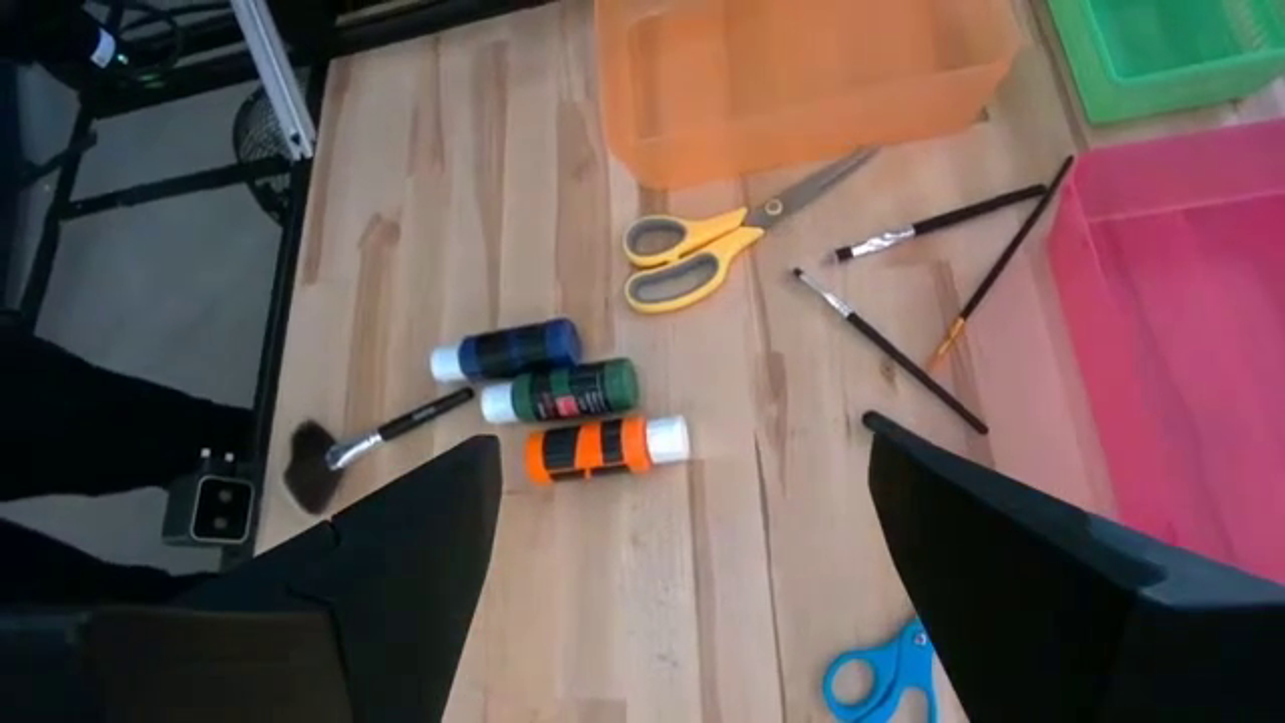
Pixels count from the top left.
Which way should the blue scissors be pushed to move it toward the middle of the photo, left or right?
Left
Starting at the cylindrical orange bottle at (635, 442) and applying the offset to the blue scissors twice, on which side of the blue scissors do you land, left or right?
Right
